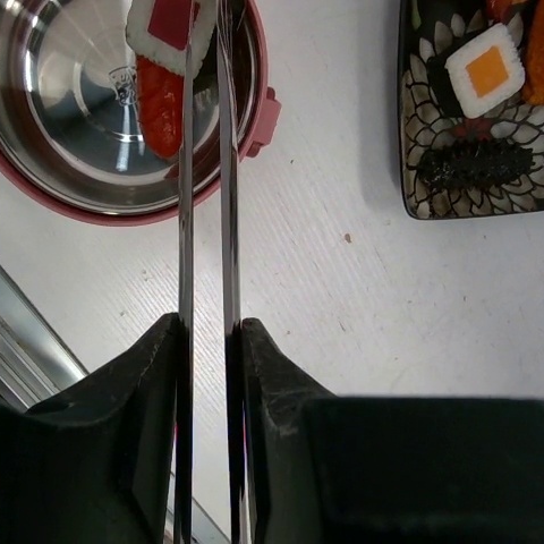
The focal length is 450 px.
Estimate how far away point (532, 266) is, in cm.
32.8
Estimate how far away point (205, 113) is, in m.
0.256
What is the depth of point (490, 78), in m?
0.252
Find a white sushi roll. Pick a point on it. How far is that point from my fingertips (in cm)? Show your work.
Where the fingertips would meet: at (212, 326), depth ≈ 14.9 cm
White sushi roll: at (487, 74), depth ≈ 25.1 cm
Forward = object depth − fingertip depth = 25.1 − 14.9 = 10.2 cm
Right of the fingertips ≈ 15.3 cm
Down from the fingertips ≈ -13.2 cm
Straight-line distance = √(forward² + right² + down²) = √(10.2² + 15.3² + (-13.2)²) = 22.6 cm
